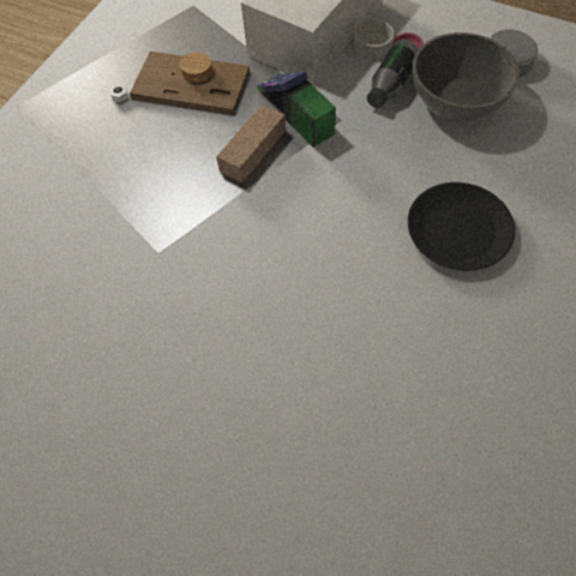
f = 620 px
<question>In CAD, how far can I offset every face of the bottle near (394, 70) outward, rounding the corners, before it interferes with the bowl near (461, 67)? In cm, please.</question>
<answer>1.4</answer>
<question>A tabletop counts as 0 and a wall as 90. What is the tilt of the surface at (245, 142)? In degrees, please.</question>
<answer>0</answer>
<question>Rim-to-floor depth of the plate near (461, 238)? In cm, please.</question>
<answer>1.0</answer>
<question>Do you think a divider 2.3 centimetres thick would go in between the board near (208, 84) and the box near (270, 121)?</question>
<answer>Yes</answer>
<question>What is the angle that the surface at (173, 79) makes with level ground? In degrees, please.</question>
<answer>1</answer>
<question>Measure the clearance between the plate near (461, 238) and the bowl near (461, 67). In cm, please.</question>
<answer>10.4</answer>
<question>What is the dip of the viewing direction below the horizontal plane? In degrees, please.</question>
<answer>61</answer>
